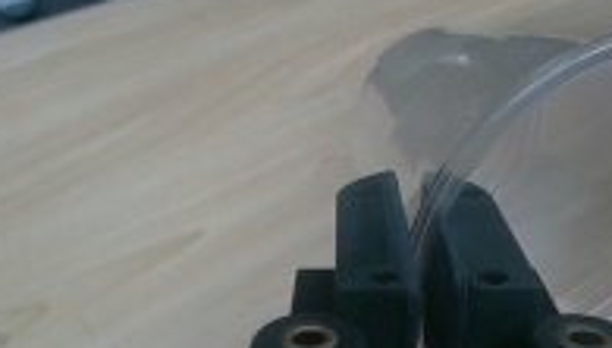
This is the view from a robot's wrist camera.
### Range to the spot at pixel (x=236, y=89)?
About 0.38 m from the camera.

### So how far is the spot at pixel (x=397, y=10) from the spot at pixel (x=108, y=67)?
roughly 0.18 m

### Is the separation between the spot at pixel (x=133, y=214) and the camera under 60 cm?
yes

